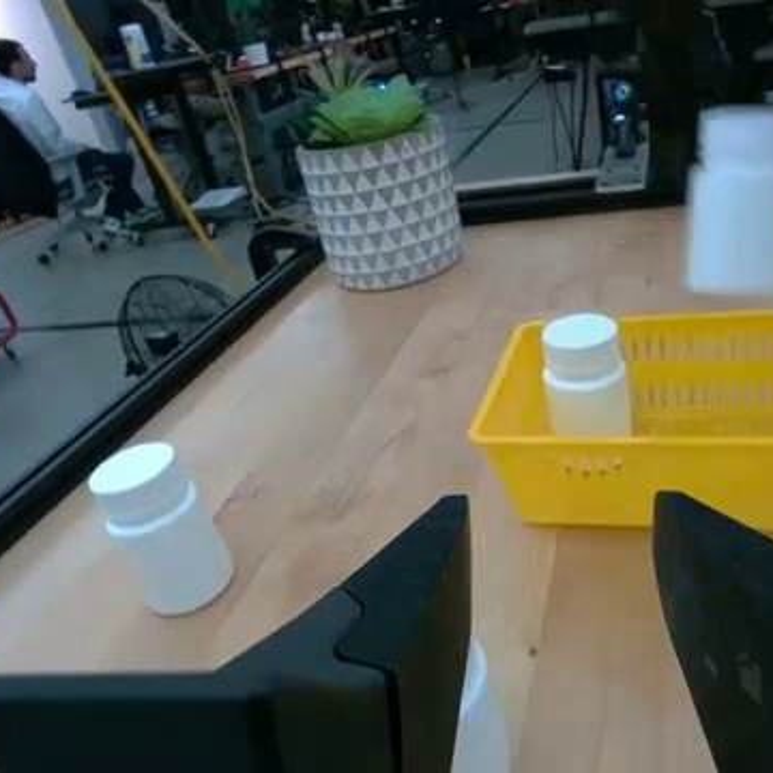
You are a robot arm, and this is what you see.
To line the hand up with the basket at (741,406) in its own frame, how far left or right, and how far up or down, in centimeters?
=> Right: 11.8 cm; down: 7.4 cm.
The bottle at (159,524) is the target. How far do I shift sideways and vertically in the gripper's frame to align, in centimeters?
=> Left: 15.1 cm; down: 9.6 cm.
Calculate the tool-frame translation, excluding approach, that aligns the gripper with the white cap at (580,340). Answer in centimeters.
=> Right: 2.8 cm; down: 2.7 cm.
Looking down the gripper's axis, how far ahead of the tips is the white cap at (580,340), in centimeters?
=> ~20.0 cm.
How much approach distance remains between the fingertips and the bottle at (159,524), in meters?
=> ~0.159 m.
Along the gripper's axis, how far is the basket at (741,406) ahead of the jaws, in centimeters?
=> ~24.0 cm.
